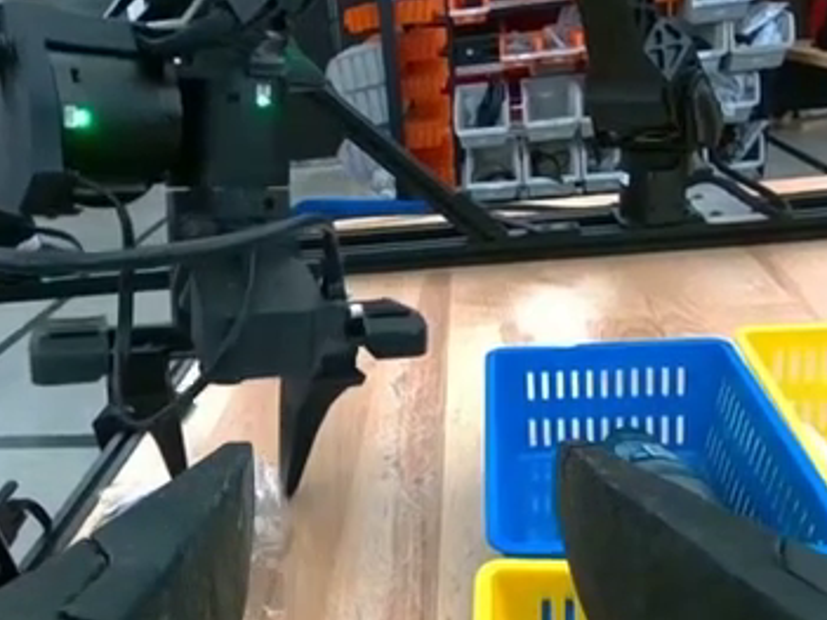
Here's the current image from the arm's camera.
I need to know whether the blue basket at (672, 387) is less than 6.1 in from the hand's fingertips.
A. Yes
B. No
B.
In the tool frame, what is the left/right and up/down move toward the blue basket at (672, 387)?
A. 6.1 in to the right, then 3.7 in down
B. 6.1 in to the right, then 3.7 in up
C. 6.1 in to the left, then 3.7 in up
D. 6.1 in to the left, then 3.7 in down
A.
